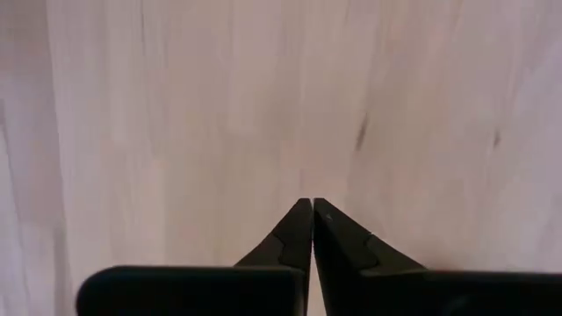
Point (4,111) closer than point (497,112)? no
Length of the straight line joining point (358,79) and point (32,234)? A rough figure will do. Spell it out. three hundred thirteen millimetres
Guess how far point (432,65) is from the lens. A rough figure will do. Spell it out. one hundred eighty-seven millimetres
